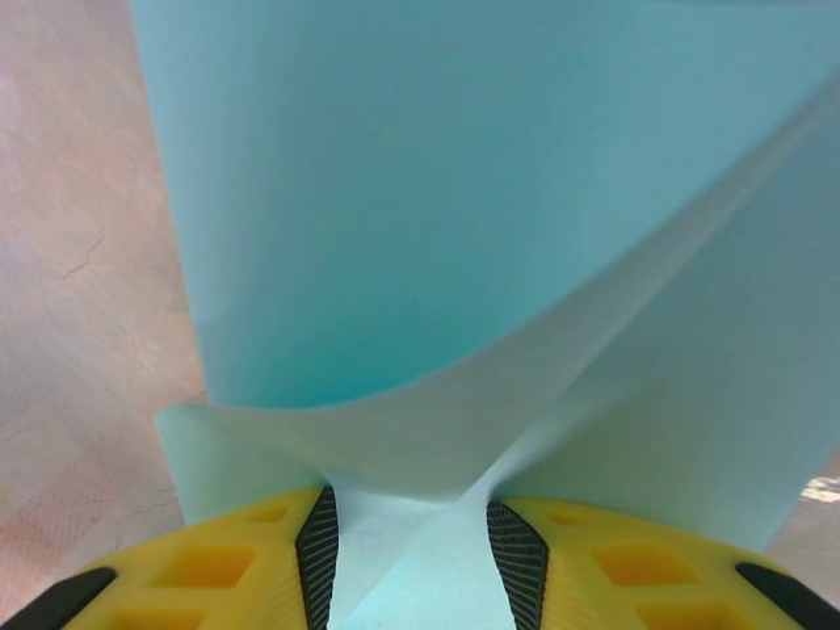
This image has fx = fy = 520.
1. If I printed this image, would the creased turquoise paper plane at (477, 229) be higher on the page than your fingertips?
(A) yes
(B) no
A
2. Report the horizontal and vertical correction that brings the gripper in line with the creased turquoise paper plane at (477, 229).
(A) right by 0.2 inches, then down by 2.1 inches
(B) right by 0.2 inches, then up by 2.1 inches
B
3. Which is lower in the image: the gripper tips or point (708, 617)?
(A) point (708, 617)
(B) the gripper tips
A
